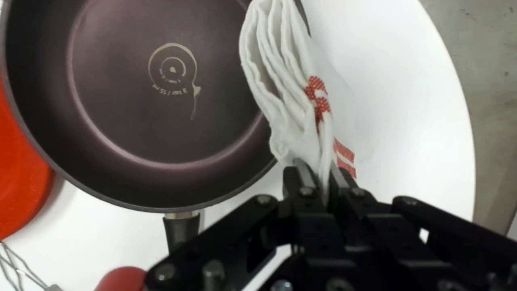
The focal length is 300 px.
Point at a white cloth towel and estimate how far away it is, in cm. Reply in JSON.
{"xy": [300, 91], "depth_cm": 16.2}
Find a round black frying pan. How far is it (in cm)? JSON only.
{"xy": [142, 121], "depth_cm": 36.4}
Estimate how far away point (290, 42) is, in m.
0.169
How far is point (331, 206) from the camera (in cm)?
14.7
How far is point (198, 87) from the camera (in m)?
0.364
